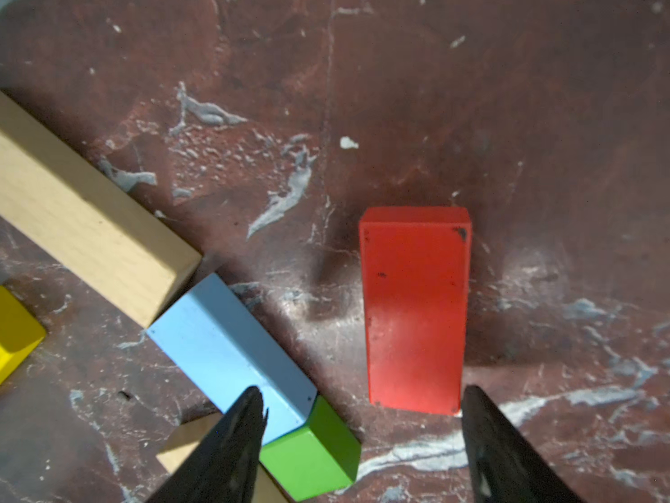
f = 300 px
Prompt: the move, not forward, that aims the claw at the light-blue block near (x=209, y=334) in cm? Count right and up as positive.
Response: [-5.3, +1.0]

Prompt: In the gripper frame, what's the up/down move from the current aim to the red block near (x=414, y=240) in cm? Use signs: + is up.
Response: +4.9

Prompt: How far sideways must you move the gripper to be aligned with the red block near (x=414, y=240) in cm? Use signs: + is right.
Response: +1.3

